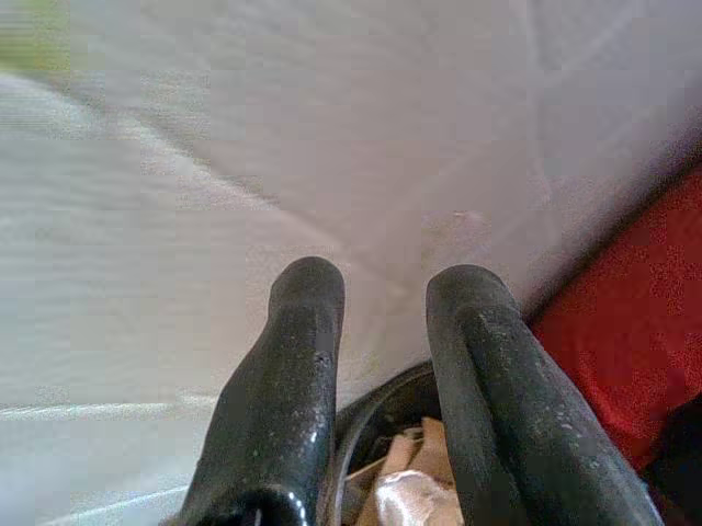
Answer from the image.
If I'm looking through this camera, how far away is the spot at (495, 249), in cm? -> 28.7 cm
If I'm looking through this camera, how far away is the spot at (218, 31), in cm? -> 10.2 cm
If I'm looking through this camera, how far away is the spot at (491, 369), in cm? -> 6.5 cm
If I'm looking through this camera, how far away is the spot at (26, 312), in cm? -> 12.9 cm
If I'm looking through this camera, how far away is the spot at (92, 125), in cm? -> 10.1 cm
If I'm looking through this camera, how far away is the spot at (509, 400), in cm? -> 6.1 cm
